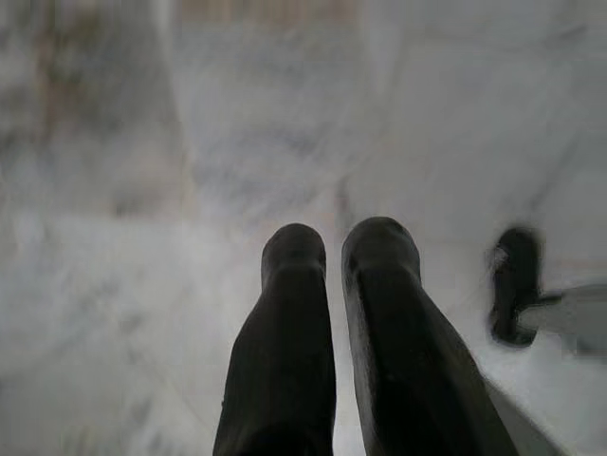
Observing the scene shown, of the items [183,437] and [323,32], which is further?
[183,437]

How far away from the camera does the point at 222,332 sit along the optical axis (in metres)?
0.625

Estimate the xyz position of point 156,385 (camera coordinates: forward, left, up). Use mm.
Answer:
(635, 248, -261)

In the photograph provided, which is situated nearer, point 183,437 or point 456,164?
point 456,164

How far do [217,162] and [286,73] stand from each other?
0.173 m

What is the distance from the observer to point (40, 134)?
23.67 inches

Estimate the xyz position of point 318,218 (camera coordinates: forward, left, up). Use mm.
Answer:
(602, -19, 14)

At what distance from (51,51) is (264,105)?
1.122 feet

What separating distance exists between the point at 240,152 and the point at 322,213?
159 millimetres

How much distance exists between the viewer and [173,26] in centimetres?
58.2

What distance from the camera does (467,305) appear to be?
0.599 m

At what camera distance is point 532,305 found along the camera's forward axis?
531mm

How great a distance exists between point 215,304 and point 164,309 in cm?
8.5

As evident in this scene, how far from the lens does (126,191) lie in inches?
23.81

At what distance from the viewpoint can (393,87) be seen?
1.908 ft

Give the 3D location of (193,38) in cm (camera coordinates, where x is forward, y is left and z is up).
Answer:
(58.3, 17.3, 28.9)

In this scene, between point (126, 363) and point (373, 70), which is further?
point (126, 363)

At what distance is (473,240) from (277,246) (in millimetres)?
565

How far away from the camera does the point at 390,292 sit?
6.7cm

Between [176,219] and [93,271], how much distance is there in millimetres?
164

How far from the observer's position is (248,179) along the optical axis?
0.599m
